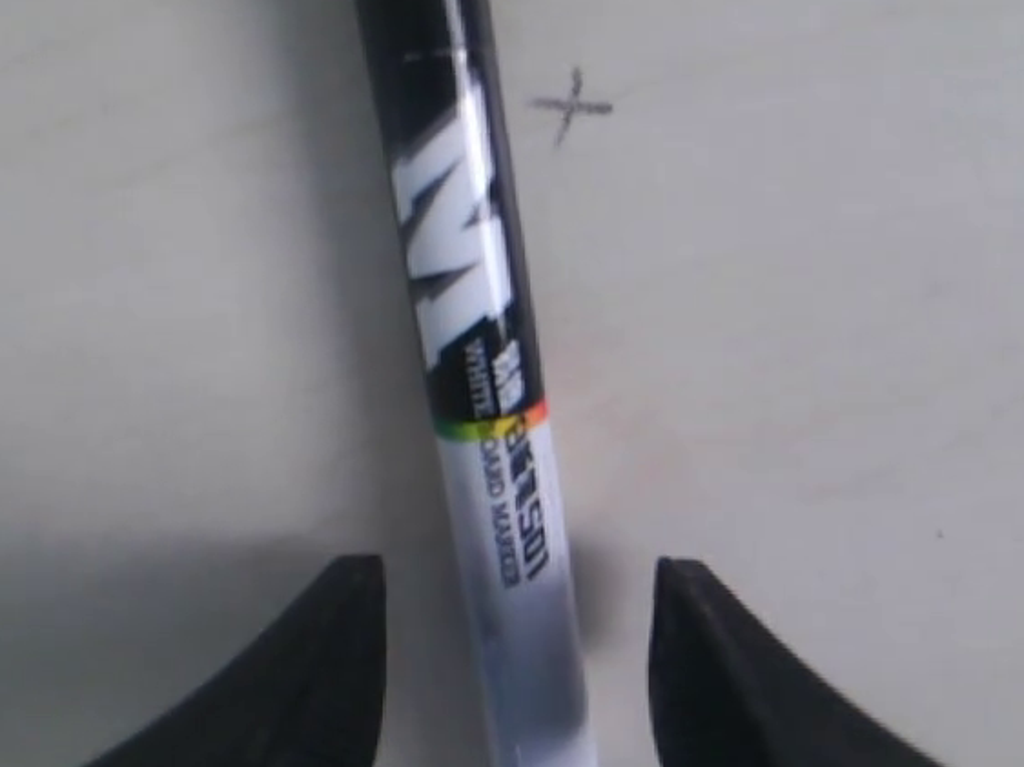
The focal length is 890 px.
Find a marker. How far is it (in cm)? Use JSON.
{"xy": [425, 33], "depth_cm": 9.4}
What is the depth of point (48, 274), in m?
0.12
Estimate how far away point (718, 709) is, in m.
0.09
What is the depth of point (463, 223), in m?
0.10
